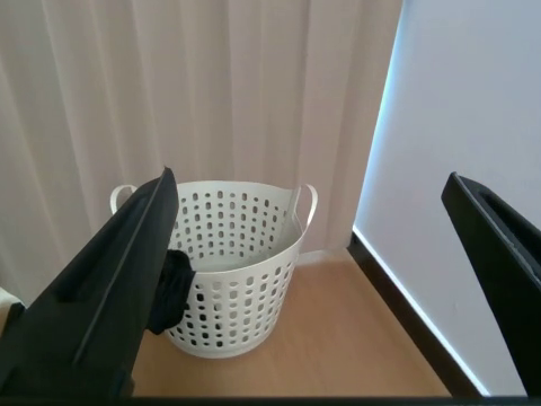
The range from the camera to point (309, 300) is 1.103 m.
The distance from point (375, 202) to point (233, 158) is 0.454 m.
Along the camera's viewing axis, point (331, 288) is 1.149 m out.
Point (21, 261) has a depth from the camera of 0.950 m.
